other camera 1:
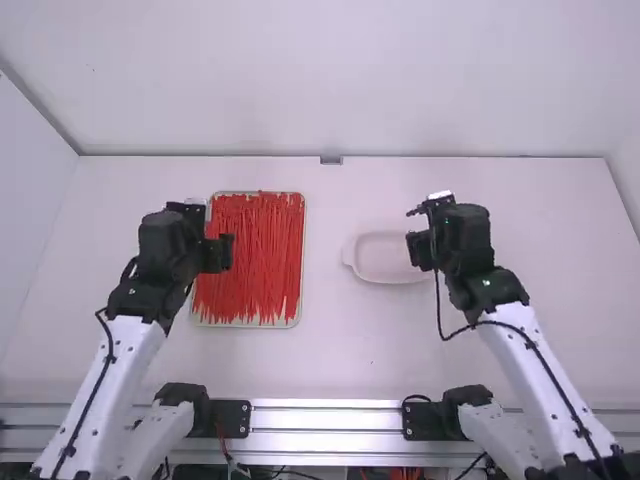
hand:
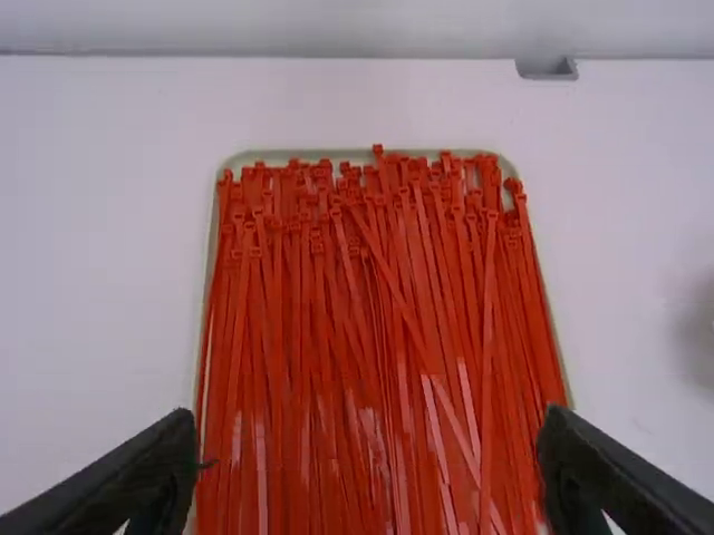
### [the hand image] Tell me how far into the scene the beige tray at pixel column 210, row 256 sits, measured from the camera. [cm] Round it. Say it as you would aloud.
Thirty-four centimetres

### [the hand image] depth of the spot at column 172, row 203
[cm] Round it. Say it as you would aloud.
Thirty-six centimetres

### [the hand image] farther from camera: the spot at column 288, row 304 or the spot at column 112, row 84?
The spot at column 112, row 84

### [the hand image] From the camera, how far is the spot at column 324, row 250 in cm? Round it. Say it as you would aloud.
Thirty-four centimetres

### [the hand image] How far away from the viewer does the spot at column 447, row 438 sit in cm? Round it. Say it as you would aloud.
Twenty-nine centimetres

